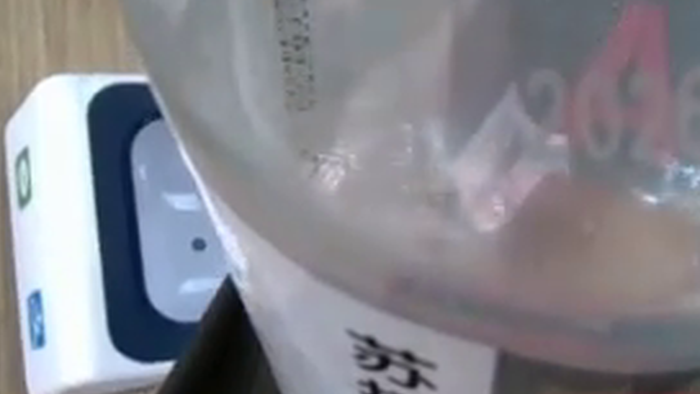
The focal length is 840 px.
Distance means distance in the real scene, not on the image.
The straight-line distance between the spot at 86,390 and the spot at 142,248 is 4.9 cm.
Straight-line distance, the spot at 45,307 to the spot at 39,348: 1.4 cm.
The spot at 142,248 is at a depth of 28.3 cm.
